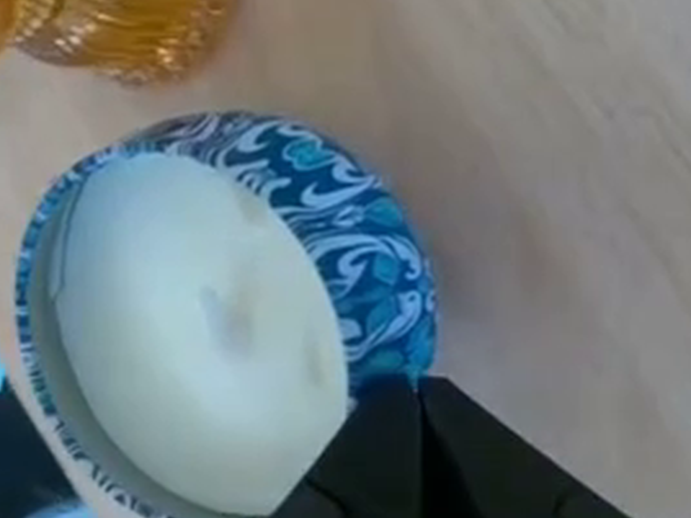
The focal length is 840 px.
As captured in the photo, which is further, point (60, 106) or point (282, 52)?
point (60, 106)

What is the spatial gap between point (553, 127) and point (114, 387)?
85mm

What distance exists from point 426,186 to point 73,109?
7.3 centimetres

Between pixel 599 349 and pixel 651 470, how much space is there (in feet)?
0.066

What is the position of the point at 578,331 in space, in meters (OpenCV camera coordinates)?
(0.035, 0.011, 0.127)

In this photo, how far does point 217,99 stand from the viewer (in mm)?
146

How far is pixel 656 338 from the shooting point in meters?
0.122

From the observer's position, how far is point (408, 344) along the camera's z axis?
0.371 ft

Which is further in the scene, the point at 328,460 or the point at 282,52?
the point at 282,52

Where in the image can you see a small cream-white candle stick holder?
(197, 328)

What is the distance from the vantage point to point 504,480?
0.247ft

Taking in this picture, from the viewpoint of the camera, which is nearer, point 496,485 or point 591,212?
point 496,485

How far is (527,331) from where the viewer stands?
5.14 inches

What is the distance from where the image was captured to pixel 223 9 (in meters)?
0.141

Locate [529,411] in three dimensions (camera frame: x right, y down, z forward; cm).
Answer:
(2.9, 2.4, 13.3)

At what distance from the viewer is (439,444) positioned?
0.277 feet

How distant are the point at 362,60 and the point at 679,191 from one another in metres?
0.052

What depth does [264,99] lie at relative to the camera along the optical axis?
142 millimetres
